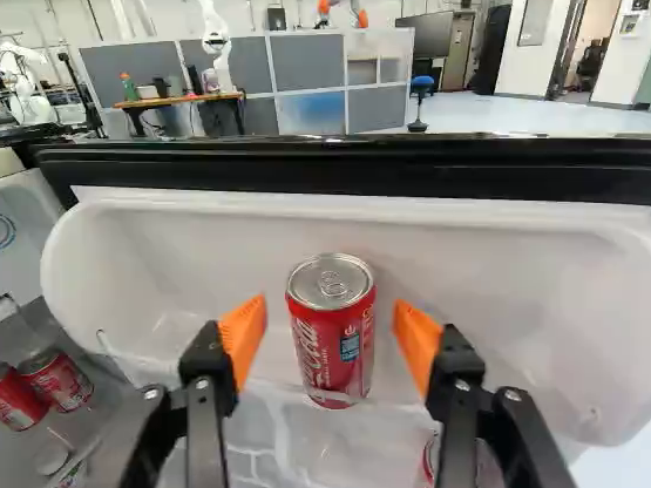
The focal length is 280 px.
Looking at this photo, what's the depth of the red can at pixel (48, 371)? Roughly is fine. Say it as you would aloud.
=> forty centimetres
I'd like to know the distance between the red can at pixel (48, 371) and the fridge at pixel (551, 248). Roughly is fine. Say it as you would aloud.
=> sixty-two centimetres
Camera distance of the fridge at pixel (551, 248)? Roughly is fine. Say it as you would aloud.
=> sixteen centimetres
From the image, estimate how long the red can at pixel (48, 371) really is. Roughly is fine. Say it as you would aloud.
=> eleven centimetres
